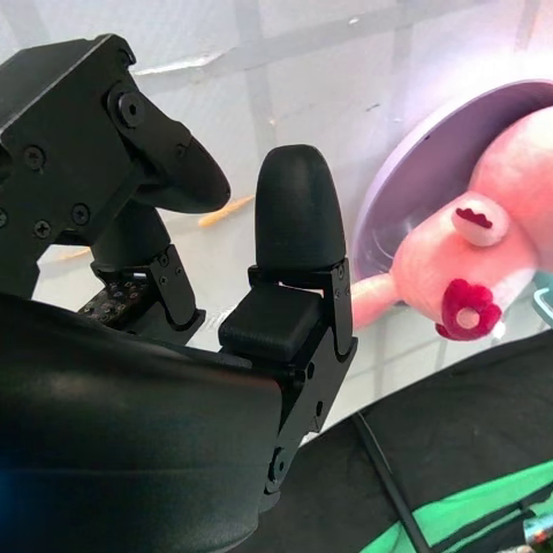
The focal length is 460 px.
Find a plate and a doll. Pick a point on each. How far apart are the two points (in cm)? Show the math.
Plate: at (406, 186), depth ~ 32.8 cm
Doll: at (532, 196), depth ~ 26.3 cm
Gap across the image ~ 6.1 cm
Depth gap = 32.8 - 26.3 = 6.5 cm
Straight-line distance = sqrt(gap across the image**2 + depth gap**2) = sqrt(6.1**2 + 6.5**2) = 8.9 cm
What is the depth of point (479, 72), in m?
0.30
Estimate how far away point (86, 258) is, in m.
0.26
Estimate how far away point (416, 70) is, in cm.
27.7
